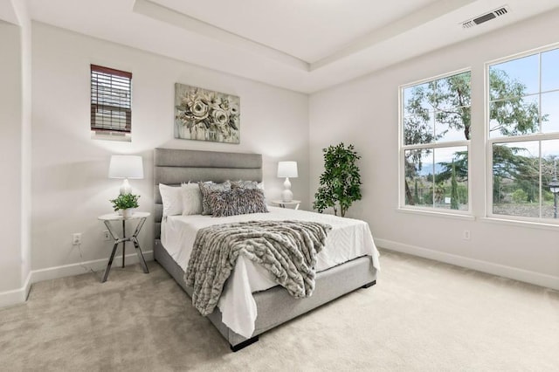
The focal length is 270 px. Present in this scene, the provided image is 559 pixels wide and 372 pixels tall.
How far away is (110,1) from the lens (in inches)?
99.7

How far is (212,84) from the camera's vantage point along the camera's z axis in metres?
4.07

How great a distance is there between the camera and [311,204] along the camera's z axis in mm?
5391

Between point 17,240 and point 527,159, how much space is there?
5.04 meters

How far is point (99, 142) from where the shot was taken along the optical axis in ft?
10.5

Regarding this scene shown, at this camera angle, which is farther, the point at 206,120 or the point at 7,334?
the point at 206,120

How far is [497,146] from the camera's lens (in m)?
3.11

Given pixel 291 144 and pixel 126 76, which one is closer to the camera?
pixel 126 76

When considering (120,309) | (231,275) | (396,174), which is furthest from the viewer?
(396,174)

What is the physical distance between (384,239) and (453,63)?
2.53 m

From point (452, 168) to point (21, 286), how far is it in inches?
187

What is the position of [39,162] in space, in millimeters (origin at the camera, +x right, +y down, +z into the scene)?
(-2519, -243, 2865)

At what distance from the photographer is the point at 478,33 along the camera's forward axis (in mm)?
3102

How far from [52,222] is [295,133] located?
3.81 metres

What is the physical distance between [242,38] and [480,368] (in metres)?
3.86

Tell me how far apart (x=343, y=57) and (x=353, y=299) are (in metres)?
3.09

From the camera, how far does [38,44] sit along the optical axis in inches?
113

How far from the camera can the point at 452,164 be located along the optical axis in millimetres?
3518

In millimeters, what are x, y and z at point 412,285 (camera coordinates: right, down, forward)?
(1340, 1006, 2744)

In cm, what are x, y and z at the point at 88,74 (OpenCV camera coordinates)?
(-218, -127, 312)

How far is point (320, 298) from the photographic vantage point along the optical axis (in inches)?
88.4

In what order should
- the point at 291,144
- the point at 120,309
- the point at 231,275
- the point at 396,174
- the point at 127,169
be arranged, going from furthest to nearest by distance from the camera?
the point at 291,144
the point at 396,174
the point at 127,169
the point at 120,309
the point at 231,275
